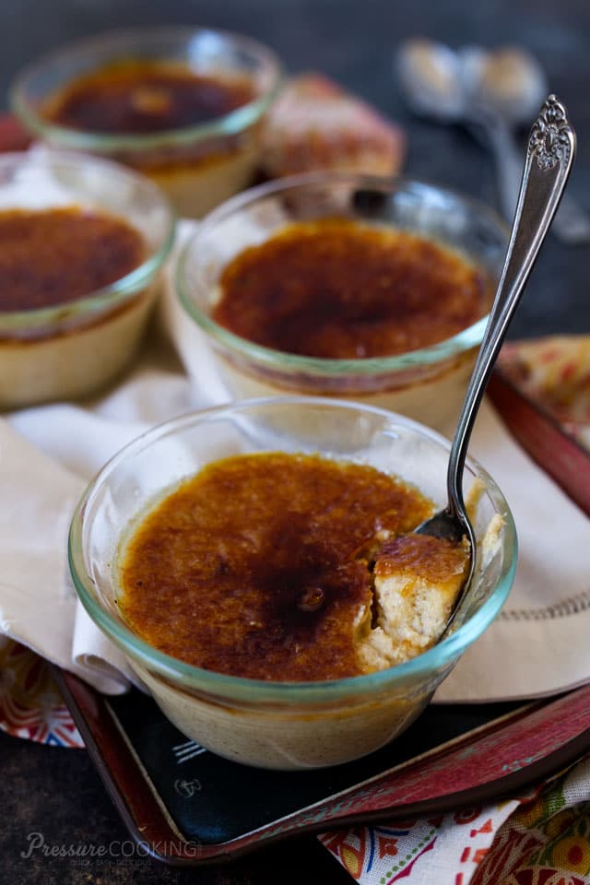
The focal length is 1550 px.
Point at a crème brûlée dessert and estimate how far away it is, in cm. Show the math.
Location: (289, 571)
Opposite edges: (118, 568), (466, 571)
Apparent size = √((466 - 118)² + (571 - 568)²) = 348 px
Actual size ≈ 8.2 cm
Distance = focal length × actual size / apparent size = 1550 × 8.2 / 348 = 36.5 cm
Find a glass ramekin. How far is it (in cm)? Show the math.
Location: (265, 702)
Opposite edges: (124, 448), (427, 702)
Apparent size = √((427 - 124)² + (702 - 448)²) = 395 px
Actual size ≈ 9.0 cm
Distance = focal length × actual size / apparent size = 1550 × 9.0 / 395 = 35.3 cm
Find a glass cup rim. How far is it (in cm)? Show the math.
Location: (267, 687)
Opposite edges: (68, 561), (507, 591)
Apparent size = √((507 - 68)² + (591 - 561)²) = 440 px
Actual size ≈ 9.5 cm
Distance = focal length × actual size / apparent size = 1550 × 9.5 / 440 = 33.5 cm
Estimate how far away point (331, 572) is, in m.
0.363
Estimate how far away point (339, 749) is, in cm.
34.7
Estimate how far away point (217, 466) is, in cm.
39.6
